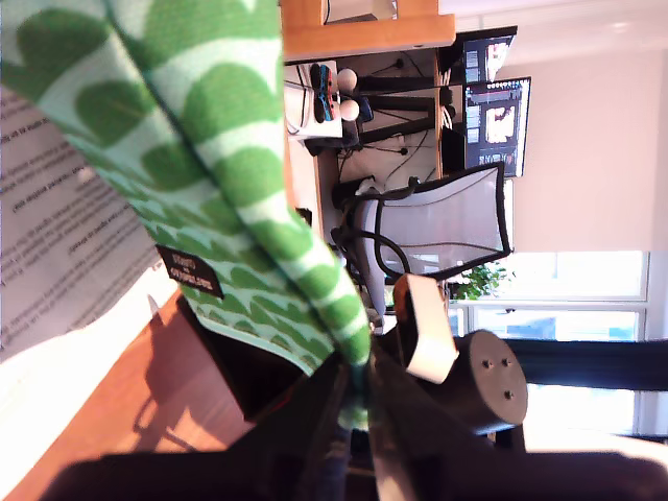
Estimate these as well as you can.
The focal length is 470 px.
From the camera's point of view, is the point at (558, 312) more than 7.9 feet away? yes
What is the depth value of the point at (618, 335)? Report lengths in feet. Looks like 13.0 feet.
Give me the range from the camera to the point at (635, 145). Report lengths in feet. Roughly 10.5 feet.
